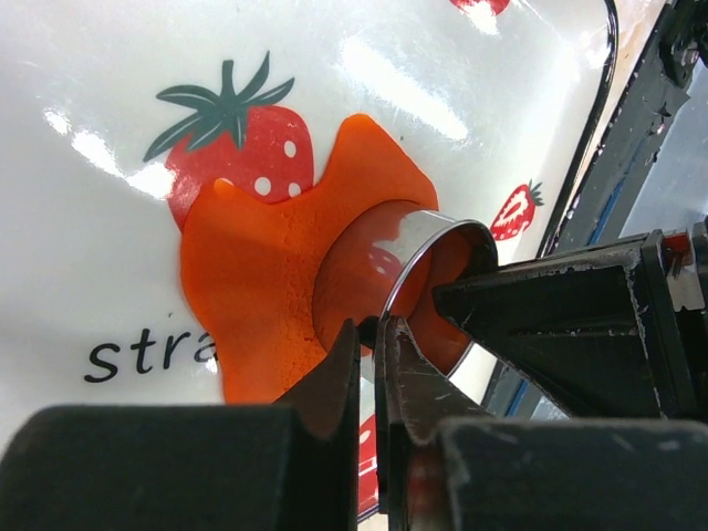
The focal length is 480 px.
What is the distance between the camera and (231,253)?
135 millimetres

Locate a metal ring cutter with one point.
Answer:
(419, 238)

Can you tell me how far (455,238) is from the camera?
0.184 meters

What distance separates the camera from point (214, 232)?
129 mm

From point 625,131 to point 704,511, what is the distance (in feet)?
1.184

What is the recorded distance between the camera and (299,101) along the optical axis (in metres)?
0.133

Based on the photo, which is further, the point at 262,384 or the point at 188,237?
the point at 262,384

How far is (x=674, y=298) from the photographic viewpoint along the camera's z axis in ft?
0.396

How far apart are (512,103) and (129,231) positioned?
6.66 inches

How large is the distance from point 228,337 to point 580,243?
0.961 feet

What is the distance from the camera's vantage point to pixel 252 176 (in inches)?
5.20

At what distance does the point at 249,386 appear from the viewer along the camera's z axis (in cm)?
16.0

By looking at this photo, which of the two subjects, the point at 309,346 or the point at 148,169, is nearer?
the point at 148,169

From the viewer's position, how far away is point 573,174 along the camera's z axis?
295 mm

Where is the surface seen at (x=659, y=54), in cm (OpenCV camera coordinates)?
(21.3, -14.7, 32.0)

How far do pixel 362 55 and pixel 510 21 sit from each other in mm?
82

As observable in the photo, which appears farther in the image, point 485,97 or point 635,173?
point 635,173

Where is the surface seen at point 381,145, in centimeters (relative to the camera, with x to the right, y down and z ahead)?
(0.9, -4.1, 16.1)

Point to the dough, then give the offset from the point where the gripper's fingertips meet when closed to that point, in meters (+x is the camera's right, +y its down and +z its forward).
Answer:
(253, 288), offset (-0.037, -0.013, -0.004)
